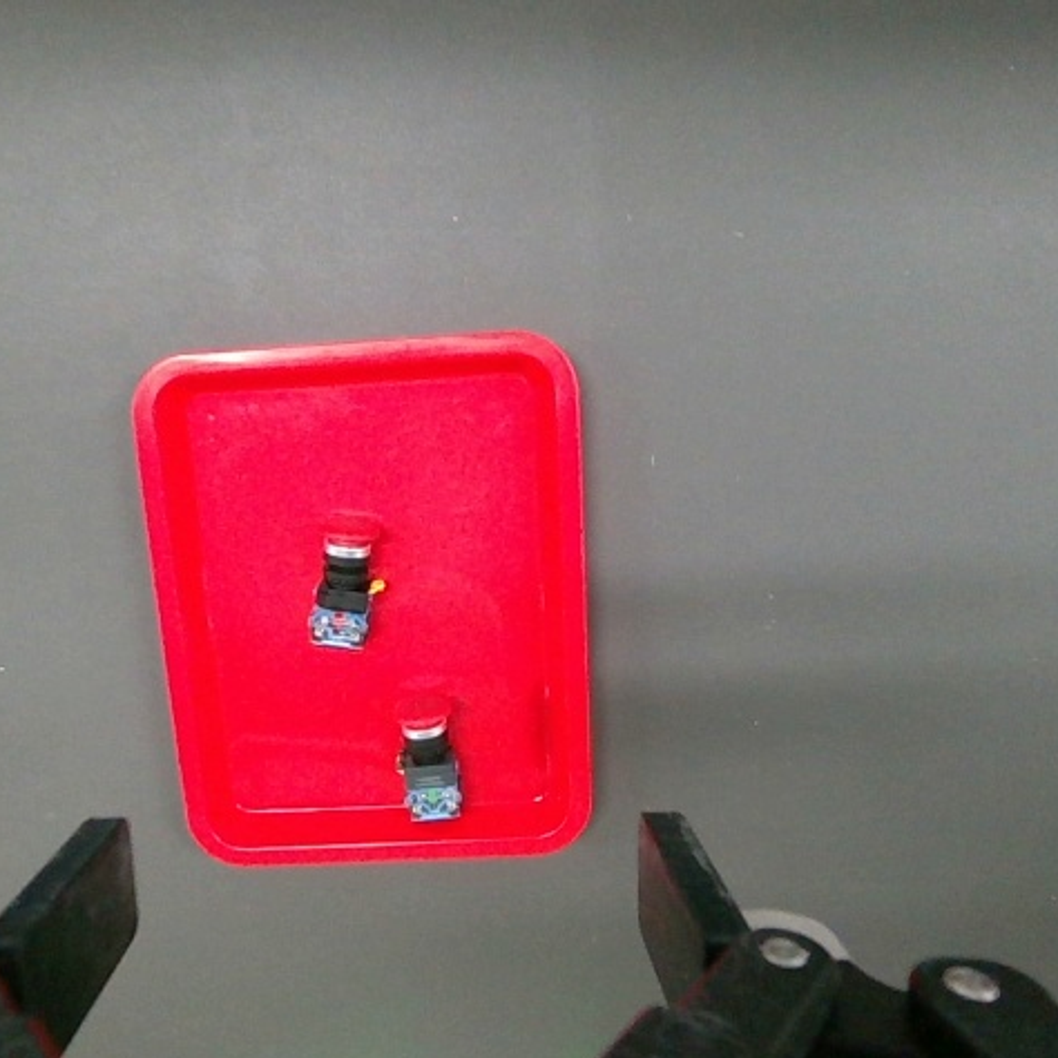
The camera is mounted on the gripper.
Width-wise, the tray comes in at 26.8 cm.
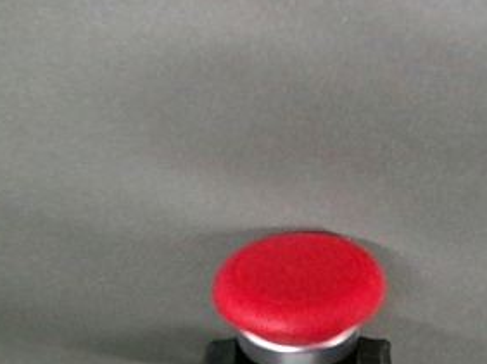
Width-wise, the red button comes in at 3.9 cm.
